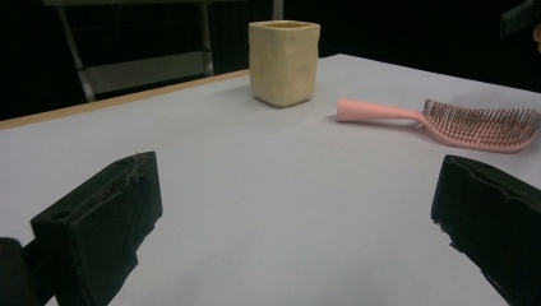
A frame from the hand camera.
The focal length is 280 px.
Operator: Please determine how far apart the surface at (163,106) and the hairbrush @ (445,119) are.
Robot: 388 mm.
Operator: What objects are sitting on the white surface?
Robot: a cream cup and a pink hairbrush
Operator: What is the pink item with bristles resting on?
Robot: a white tabletop
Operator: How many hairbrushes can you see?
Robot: There is one hairbrush.
